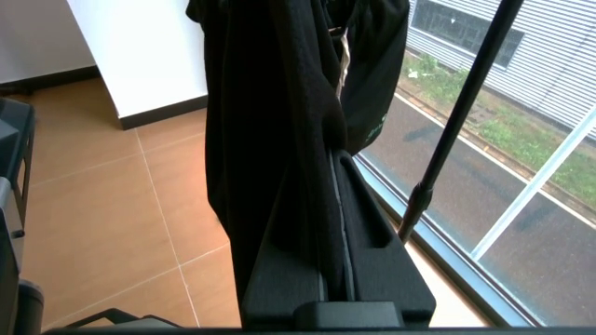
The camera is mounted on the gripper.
The surface at (110, 288) is more remote from the camera than the surface at (568, 95) by 37.5 centimetres.
Checking the surface at (461, 150) against the surface at (114, 249), the one with less depth is the surface at (461, 150).
The segment joining the surface at (461, 150) and the surface at (568, 95) has a length of 35.7 centimetres.
The range from the camera to the surface at (486, 228) is 113.5 centimetres.
